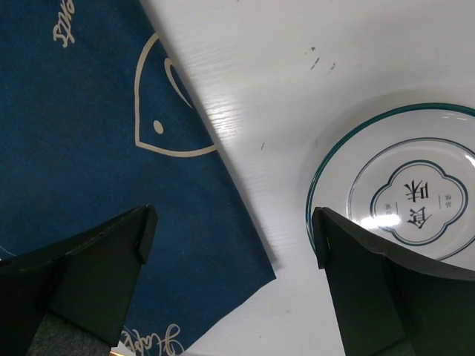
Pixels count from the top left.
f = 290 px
Would a move to the left bring the gripper in line with the navy placemat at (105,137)?
(1) Yes (2) No
1
how far do I still have to push forward to be even with the navy placemat
(1) 259 millimetres (2) 122 millimetres (3) 178 millimetres
2
how far to the plate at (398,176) from the fingertips
(1) 524 millimetres (2) 175 millimetres (3) 364 millimetres (4) 252 millimetres
2
